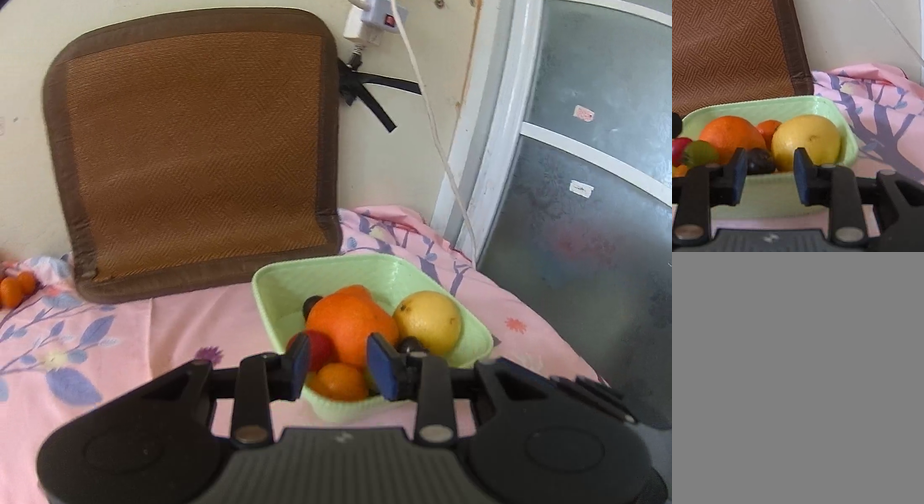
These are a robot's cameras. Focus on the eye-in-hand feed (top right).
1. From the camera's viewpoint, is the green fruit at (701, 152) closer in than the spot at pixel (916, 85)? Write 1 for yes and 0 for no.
1
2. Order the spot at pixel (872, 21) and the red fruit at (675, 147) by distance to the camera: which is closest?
The red fruit at (675, 147).
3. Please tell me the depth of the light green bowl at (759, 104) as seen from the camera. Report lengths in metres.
Approximately 0.333m.
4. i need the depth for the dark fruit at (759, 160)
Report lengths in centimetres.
Approximately 20.6cm.
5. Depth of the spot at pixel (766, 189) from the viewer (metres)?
Approximately 0.188m.
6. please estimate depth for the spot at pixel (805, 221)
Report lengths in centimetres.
Approximately 20.9cm.
